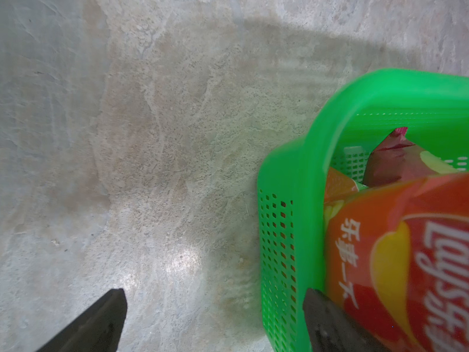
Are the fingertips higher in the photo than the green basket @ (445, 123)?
no
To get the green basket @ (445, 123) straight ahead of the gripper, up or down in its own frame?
up
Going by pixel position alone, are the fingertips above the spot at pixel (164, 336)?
yes
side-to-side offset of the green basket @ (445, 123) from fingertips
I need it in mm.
right by 215 mm
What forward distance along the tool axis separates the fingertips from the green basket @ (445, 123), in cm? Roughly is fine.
13 cm
